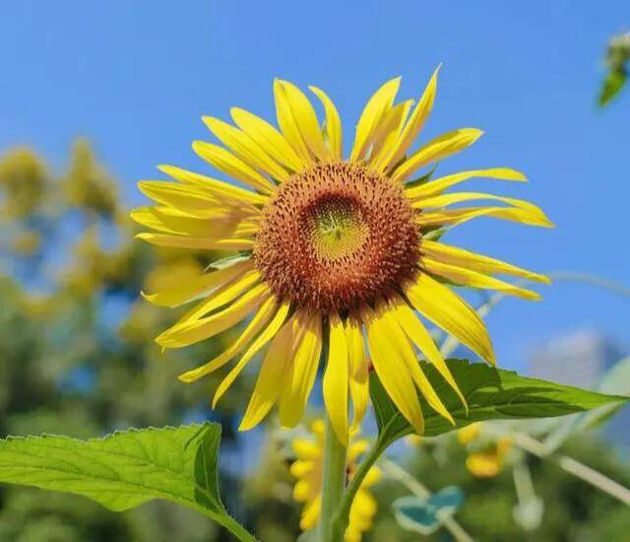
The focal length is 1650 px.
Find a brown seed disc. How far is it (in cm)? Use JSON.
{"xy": [337, 237], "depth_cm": 69.1}
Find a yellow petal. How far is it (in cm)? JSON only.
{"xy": [483, 212], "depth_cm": 63.3}
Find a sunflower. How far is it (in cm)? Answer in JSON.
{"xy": [330, 253], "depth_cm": 68.0}
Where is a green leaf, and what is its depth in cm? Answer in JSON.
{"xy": [484, 399], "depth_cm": 59.4}
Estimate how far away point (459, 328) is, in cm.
61.9
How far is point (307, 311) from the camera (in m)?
0.649
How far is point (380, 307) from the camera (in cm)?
64.5
